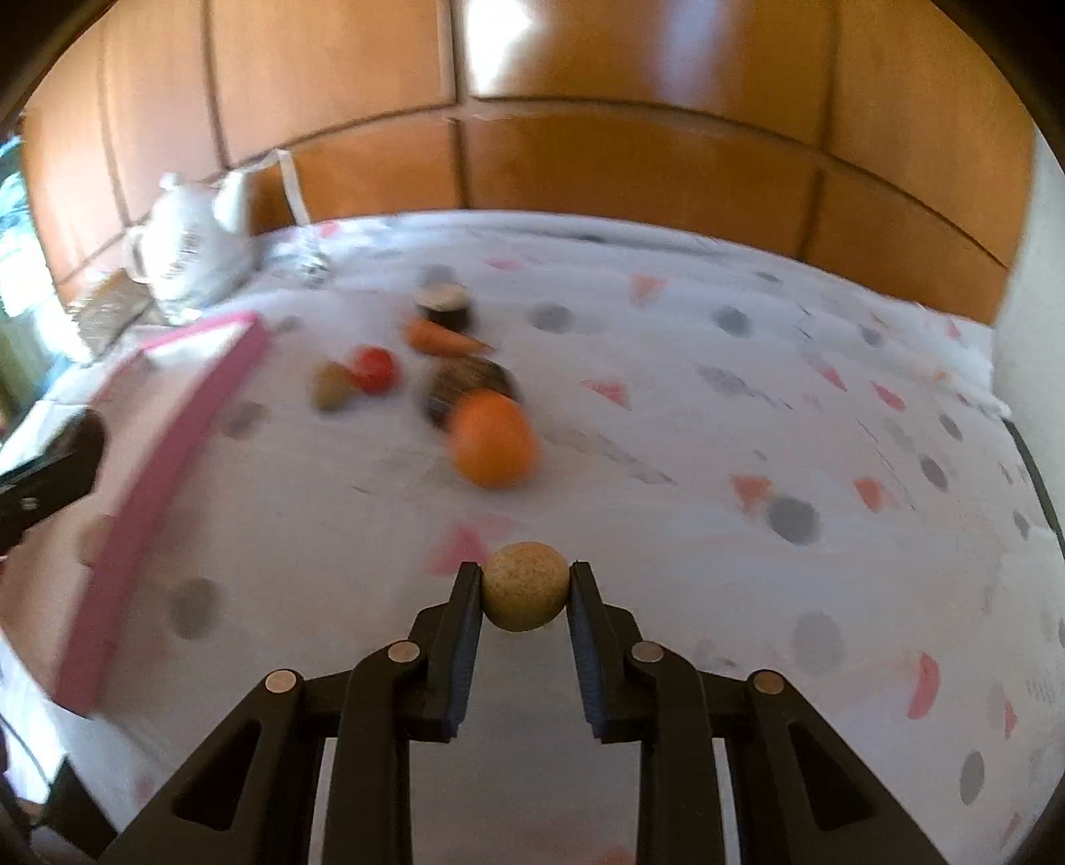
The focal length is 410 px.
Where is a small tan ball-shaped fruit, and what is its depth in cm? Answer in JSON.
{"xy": [525, 593], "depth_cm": 10.7}
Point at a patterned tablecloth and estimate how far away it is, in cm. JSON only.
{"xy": [732, 398], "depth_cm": 22.5}
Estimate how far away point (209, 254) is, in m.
0.327
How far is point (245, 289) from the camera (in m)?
0.378
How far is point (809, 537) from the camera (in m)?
0.159
